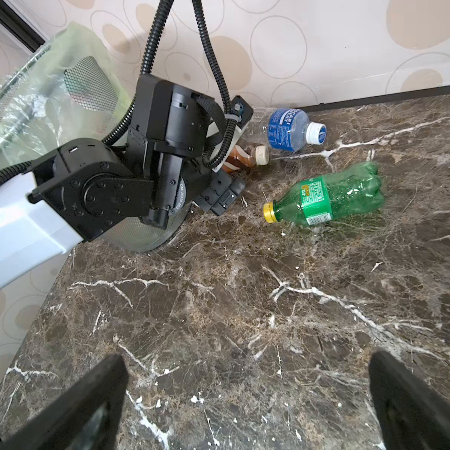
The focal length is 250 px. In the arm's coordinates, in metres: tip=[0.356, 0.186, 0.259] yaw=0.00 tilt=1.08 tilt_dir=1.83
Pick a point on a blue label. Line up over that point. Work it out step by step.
Blue label: at (286, 126)
Going straight down, the gripper lands at: (342, 380)
Offset right in the image ≈ -0.011 m
Offset up in the image ≈ 0.330 m
Image right, in the arm's axes = (cos(yaw), sin(yaw)) = (cos(0.00), sin(0.00)) = (1.000, 0.000)
Image up, in the arm's axes = (-sin(yaw), cos(yaw)) = (0.000, 1.000)
Move = offset right × image right + offset up × image up = -0.011 × (1.000, 0.000) + 0.330 × (0.000, 1.000) = (-0.011, 0.330) m
Goal = tip + move = (0.356, 0.186) + (-0.011, 0.330) = (0.345, 0.516) m
Distance to move = √((-0.011)² + 0.330²) = 0.330 m
Lined up already (within 0.02 m)? 0.330 ≥ 0.02, so no
